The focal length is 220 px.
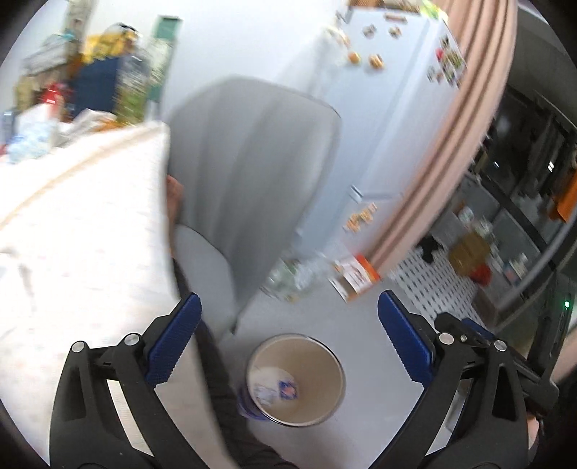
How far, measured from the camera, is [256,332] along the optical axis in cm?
88.6

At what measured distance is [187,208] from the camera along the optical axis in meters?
0.599

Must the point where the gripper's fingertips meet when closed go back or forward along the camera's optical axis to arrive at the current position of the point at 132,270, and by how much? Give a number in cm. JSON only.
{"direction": "forward", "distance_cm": 4.2}

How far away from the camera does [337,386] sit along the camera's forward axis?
44.0cm

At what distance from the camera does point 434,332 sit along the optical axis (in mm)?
69

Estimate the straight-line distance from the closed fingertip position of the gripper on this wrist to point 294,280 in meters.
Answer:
0.848

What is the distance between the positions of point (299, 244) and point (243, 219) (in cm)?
68.6

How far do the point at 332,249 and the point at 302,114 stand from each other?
30.12 inches

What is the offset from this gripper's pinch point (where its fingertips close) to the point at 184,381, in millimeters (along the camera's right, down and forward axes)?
(-82, 83, 0)

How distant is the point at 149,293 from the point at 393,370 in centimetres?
120.6

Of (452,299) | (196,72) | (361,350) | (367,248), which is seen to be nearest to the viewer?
(196,72)

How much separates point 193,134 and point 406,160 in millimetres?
888

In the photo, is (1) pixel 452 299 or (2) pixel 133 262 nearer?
(2) pixel 133 262

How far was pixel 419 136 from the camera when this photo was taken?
81.6 centimetres

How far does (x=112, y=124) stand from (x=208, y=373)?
608mm

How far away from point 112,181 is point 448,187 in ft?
4.184

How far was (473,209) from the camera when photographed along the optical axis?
1.960 meters

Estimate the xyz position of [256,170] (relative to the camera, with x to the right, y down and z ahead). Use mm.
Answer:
(-72, -136, 484)

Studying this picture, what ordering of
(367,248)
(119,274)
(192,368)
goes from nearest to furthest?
(192,368)
(119,274)
(367,248)

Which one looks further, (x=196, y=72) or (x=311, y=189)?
(x=196, y=72)

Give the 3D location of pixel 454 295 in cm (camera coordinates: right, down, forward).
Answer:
(151.7, 58.8, 154.6)

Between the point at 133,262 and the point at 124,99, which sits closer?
the point at 133,262

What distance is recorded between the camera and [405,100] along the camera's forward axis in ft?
2.029

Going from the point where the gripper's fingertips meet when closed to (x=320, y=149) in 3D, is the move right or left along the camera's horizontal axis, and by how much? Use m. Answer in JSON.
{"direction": "right", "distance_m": 0.058}

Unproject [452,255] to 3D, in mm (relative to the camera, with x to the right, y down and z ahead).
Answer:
(1834, 273, 1985)

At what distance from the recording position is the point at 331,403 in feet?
1.339

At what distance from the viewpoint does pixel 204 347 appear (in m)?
0.321
